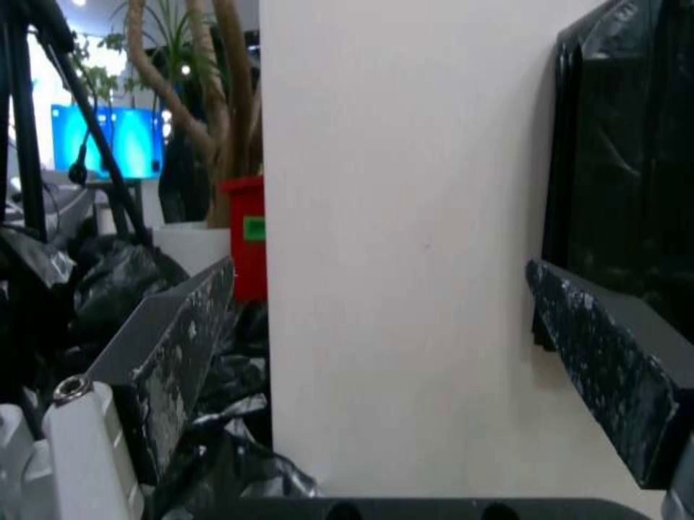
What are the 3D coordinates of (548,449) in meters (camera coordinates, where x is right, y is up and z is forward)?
(0.296, -0.209, 0.514)

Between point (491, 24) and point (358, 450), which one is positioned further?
point (358, 450)

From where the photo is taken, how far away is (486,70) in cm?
49.2

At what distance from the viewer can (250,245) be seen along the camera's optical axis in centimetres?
77.1

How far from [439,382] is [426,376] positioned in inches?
0.81

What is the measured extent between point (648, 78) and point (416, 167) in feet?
0.910

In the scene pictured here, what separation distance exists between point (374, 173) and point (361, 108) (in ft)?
0.258

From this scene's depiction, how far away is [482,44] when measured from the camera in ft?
1.613

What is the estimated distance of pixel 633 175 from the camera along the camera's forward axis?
40.9 cm

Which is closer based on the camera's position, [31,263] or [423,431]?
[31,263]

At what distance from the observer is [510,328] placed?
514 mm

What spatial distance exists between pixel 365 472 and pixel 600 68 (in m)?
0.545

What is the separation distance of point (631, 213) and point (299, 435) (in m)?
0.547

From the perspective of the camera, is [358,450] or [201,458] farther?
[358,450]

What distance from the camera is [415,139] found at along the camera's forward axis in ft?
1.740

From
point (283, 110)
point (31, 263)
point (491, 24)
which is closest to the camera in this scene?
point (31, 263)

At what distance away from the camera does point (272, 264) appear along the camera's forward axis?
24.28 inches

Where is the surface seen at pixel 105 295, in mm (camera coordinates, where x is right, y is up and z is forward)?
(-400, -45, 586)

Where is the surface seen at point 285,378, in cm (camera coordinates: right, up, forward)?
(-10.8, -15.8, 62.8)

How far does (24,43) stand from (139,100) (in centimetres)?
264.9

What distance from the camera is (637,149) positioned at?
1.329 feet

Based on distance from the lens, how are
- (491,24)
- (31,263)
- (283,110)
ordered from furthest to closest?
(283,110), (491,24), (31,263)

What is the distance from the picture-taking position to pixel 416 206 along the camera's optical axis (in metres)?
0.538
